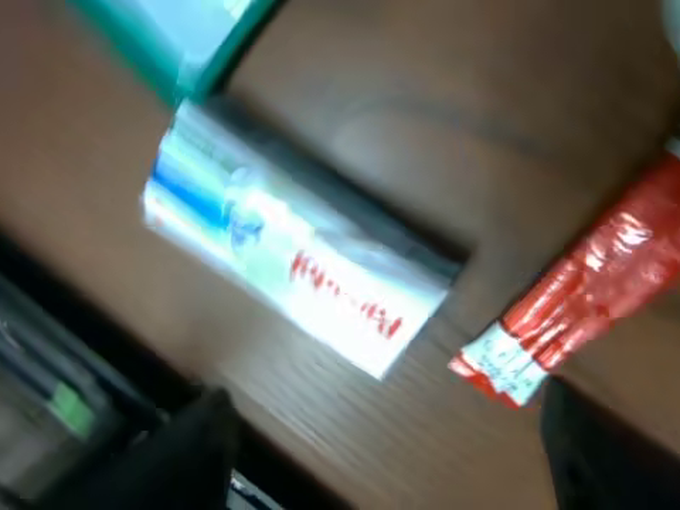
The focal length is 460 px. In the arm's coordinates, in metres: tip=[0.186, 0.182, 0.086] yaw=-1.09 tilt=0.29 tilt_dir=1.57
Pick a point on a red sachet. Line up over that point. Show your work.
Red sachet: pixel (609, 276)
Where the gripper would land: (435, 287)
Gap right in the image ≈ 0.057 m
Gap up in the image ≈ 0.010 m
Image right, in the arm's axes = (cos(yaw), sin(yaw)) = (cos(-1.09), sin(-1.09)) = (0.462, -0.887)
Image up, in the arm's axes = (-sin(yaw), cos(yaw)) = (0.887, 0.462)
Move = gap right × image right + gap up × image up = 0.057 × (0.462, -0.887) + 0.010 × (0.887, 0.462) = (0.035, -0.046) m
Goal = tip + move = (0.186, 0.182) + (0.035, -0.046) = (0.221, 0.136) m
Length of the move = √(0.035² + (-0.046)²) = 0.058 m
Lined up before the move (within 0.02 m)? 0.058 ≥ 0.02, so no
